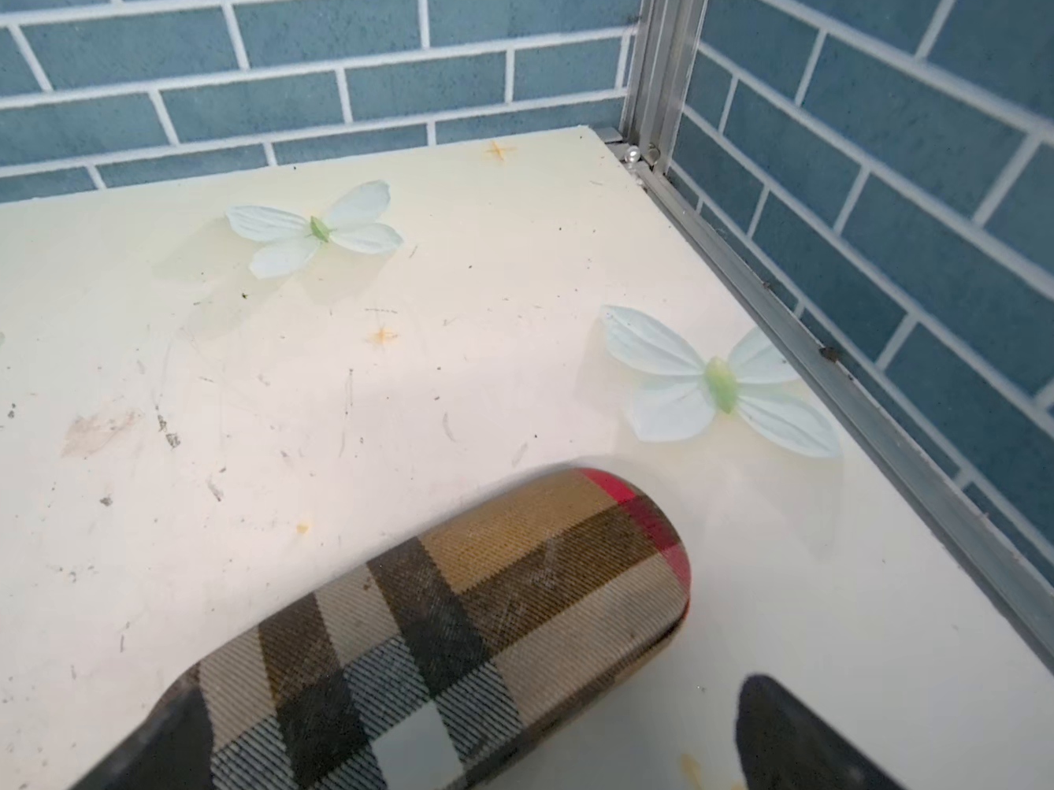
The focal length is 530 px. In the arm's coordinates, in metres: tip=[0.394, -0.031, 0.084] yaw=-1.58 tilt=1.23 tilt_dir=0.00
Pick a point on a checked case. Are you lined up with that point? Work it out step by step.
Checked case: at (458, 613)
Going straight down, the gripper lands at: (467, 755)
Offset right in the image: about -0.001 m
Offset up in the image: about 0.030 m
Image right, in the arm's axes = (cos(yaw), sin(yaw)) = (cos(-1.58), sin(-1.58)) = (-0.009, -1.000)
Image up, in the arm's axes = (-sin(yaw), cos(yaw)) = (1.000, -0.009)
Move = offset right * image right + offset up * image up = -0.001 * (-0.009, -1.000) + 0.030 * (1.000, -0.009) = (0.030, 0.001) m
Goal = tip + move = (0.394, -0.031) + (0.030, 0.001) = (0.424, -0.030) m
Length of the move = sqrt(0.030^2 + 0.001^2) = 0.030 m
Lined up (within 0.02 m)? 0.030 >= 0.02, so no
